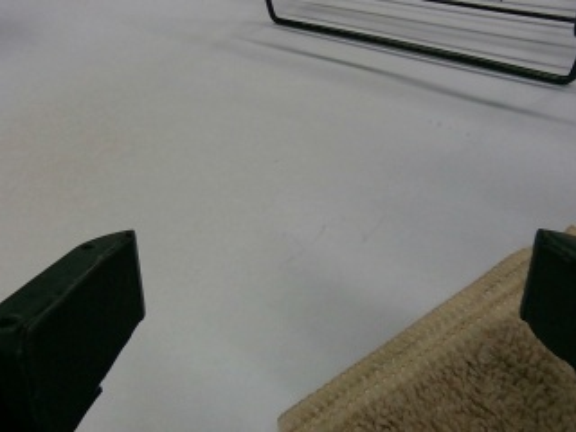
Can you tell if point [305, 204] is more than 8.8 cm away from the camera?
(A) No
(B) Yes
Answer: B
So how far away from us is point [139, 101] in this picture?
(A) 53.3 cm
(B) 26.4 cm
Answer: B
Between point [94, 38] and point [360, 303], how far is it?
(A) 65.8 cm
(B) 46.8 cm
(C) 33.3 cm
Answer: C
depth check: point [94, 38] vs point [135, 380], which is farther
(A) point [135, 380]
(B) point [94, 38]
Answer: B
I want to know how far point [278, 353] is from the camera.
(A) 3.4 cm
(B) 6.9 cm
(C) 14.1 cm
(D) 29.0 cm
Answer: C
